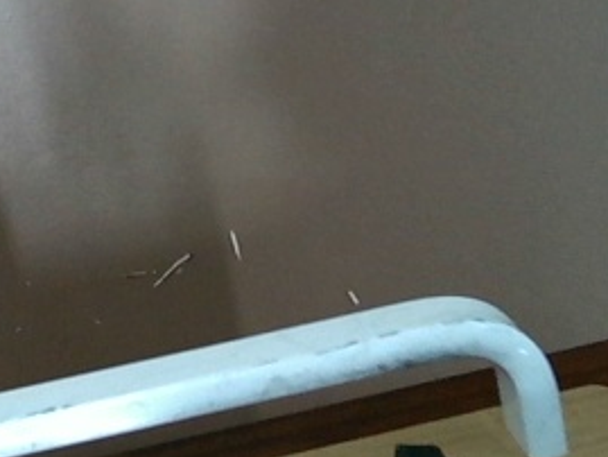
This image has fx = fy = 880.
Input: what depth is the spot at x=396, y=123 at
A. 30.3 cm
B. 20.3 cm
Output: A. 30.3 cm
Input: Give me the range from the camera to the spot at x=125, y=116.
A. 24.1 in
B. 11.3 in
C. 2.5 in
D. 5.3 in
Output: B. 11.3 in
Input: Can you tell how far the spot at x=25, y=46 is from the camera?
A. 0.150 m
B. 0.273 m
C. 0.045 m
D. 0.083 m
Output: B. 0.273 m
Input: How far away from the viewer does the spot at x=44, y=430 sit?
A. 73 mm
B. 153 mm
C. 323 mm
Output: B. 153 mm
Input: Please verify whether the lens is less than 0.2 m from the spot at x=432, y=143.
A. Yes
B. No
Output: B. No
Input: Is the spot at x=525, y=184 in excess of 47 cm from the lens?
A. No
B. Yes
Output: A. No
